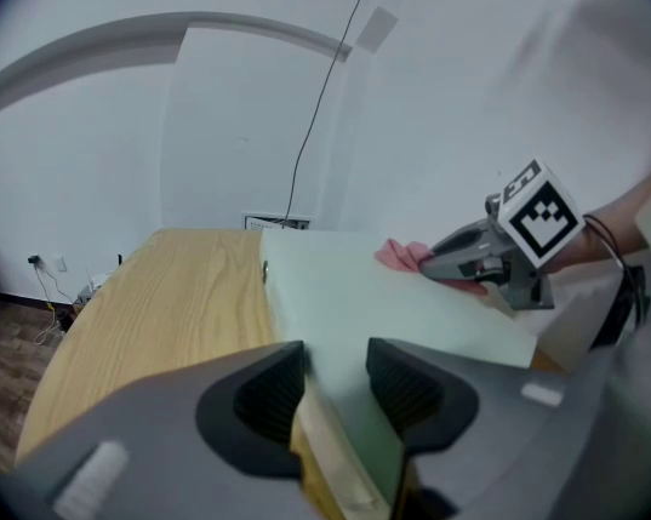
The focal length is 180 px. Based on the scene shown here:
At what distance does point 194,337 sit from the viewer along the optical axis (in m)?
0.153

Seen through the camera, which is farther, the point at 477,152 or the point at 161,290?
the point at 477,152

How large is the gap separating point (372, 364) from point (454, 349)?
69 mm

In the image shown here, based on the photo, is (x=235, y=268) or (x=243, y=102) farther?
(x=243, y=102)

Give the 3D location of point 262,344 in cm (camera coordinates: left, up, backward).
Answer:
(6.2, -8.4, -16.8)

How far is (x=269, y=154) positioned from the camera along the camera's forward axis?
62.9cm

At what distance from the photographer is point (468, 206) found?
0.313 meters

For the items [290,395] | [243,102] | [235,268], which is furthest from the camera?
[243,102]

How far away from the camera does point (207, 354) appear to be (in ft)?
0.468

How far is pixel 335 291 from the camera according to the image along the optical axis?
0.551ft

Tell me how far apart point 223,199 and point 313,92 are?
0.554 m

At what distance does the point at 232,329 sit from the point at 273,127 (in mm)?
707

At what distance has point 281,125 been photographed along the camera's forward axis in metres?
0.588

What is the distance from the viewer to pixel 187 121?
468 millimetres

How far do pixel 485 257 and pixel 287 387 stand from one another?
21.3 cm

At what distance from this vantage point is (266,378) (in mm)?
67

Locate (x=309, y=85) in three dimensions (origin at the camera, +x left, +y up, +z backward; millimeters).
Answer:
(66, 674, -537)

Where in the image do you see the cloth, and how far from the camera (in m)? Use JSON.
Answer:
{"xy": [399, 255], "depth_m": 0.244}
